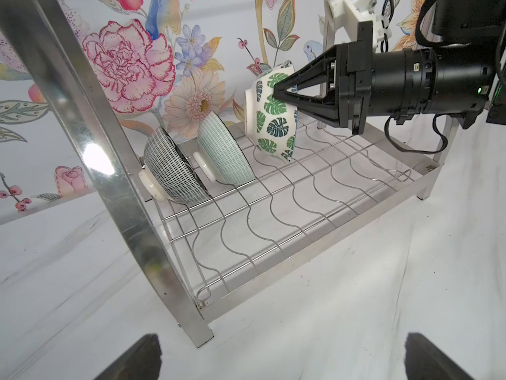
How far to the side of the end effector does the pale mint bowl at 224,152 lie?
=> 7.5 centimeters left
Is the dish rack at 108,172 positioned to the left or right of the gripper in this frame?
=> left
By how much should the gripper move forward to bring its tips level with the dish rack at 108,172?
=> 9.8 centimeters
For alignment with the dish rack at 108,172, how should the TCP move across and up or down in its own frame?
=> 11.3 centimeters left, then 3.0 centimeters up
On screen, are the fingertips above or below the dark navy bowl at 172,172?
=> below
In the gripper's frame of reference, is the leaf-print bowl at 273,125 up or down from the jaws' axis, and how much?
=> 3.1 centimeters up
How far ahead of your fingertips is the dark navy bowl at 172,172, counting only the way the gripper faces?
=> 24.0 centimeters
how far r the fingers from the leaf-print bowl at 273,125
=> 24.6 centimeters
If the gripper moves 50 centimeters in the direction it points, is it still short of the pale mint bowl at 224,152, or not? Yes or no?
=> no
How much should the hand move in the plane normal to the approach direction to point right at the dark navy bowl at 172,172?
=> 13.4 centimeters left, then 2.1 centimeters down
